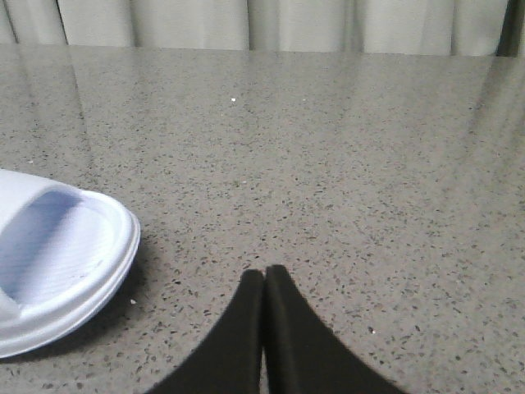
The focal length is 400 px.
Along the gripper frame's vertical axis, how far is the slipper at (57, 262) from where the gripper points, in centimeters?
Down 2.5 cm.
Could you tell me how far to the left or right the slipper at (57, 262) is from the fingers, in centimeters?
Left 9.5 cm.
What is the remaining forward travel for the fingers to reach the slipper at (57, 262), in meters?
Roughly 0.063 m.
